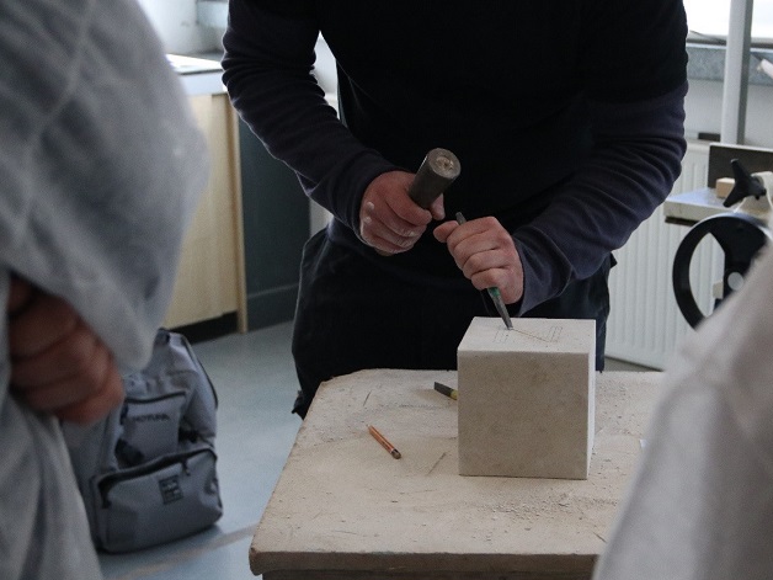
Identify the one closer to the camera: the machine handwheel @ x=735, y=255 or the gray backpack @ x=153, y=455. machine handwheel
Are the camera and the square limestone block @ x=526, y=398 separated by more than 4 metres? Nope
Can you tell me which is farther away, the point at x=304, y=531 or the point at x=75, y=269? point at x=304, y=531
Estimate depth: the point at x=624, y=439. I need it in metres. Number only. 2.46
